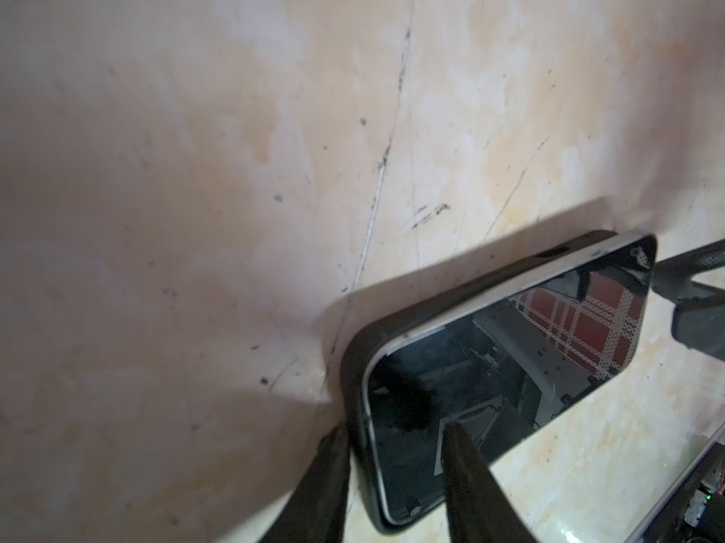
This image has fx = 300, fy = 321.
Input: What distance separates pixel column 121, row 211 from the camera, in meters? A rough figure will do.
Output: 0.07
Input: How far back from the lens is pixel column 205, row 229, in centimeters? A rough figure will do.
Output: 7
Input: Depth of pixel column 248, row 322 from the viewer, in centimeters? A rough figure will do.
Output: 8
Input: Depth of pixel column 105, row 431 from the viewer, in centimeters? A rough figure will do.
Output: 7
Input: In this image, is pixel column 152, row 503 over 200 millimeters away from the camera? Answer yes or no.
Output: no
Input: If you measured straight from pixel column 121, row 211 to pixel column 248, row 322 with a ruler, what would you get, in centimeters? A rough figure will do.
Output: 3
